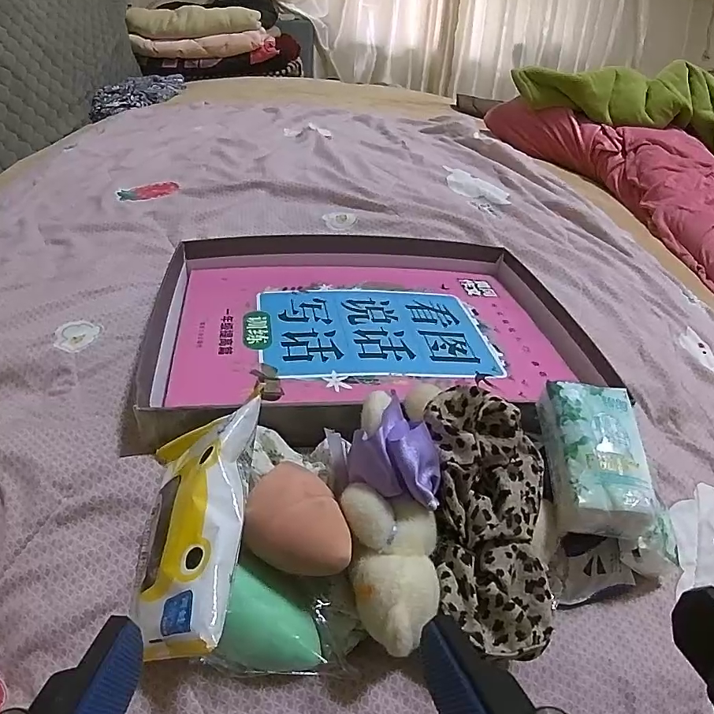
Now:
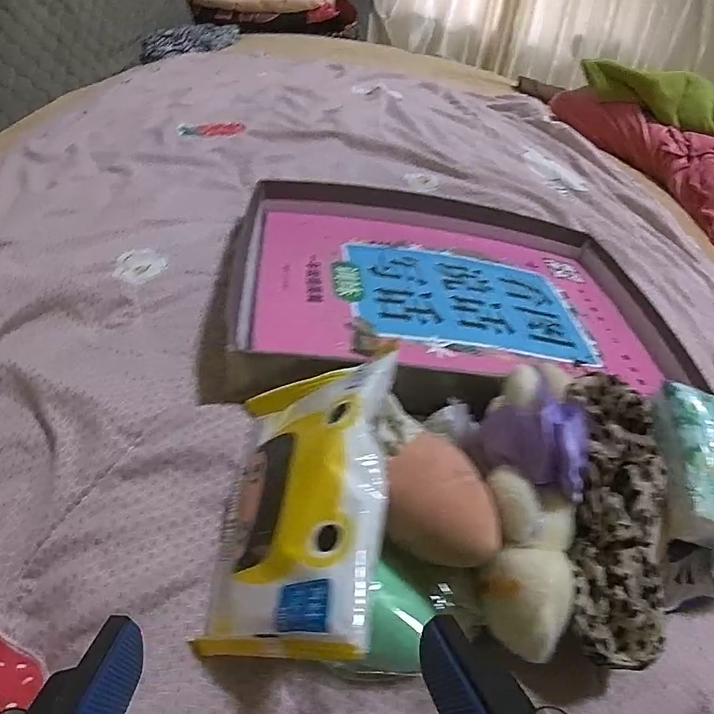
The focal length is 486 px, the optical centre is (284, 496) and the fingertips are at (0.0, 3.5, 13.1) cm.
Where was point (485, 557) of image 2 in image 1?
[341, 566]
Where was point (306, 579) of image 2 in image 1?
[178, 592]
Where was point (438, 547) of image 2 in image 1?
[294, 560]
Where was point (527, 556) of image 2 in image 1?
[382, 562]
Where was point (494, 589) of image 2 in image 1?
[358, 593]
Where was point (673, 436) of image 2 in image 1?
[557, 433]
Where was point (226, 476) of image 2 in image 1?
[140, 517]
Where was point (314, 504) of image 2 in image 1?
[185, 532]
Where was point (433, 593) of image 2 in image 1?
[312, 601]
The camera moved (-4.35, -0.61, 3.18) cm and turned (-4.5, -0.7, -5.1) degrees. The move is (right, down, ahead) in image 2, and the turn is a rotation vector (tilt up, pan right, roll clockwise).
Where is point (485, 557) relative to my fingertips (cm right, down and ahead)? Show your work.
Match in image 1: (341, 566)
Lens distortion: too large to triangulate
Depth by eye ~ 14.7 cm
Right of the camera ~ 6.5 cm
Down from the camera ~ 2.0 cm
Offset = (right, down, depth) - fingertips = (6.5, 2.0, 14.7) - (0.0, 3.5, 13.1) = (6.5, -1.5, 1.6) cm
Between the fingers? no
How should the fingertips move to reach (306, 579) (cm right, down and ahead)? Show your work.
Match in image 1: (178, 592)
Lens distortion: small
Without the rotation = (178, 592) rotated by (4.5, 0.7, 5.1) degrees = (179, 543)
Shift in x = 179 - 306 = -127 px
Pixels from centre = 179 - 284 = -105 px
Depth = (focal length * move right - pixels from centre * move ahead) / shift = (486 * (-4.35) - (-105) * 3.18) / (-127) = (-2114.1 - (-333.9)) / (-127) = -1780.2 / (-127) = 14.0 cm
Right of the camera = (x - centre x) * depth / focal length = (306 - 284) * 14.0 / 486 = 0.6 cm
Down from the camera = (y - centre y) * depth / focal length = (579 - 496) * 14.0 / 486 = 2.4 cm
Offset = (right, down, depth) - fingertips = (0.6, 2.4, 14.0) - (0.0, 3.5, 13.1) = (0.6, -1.1, 0.9) cm
Between the fingers? maybe
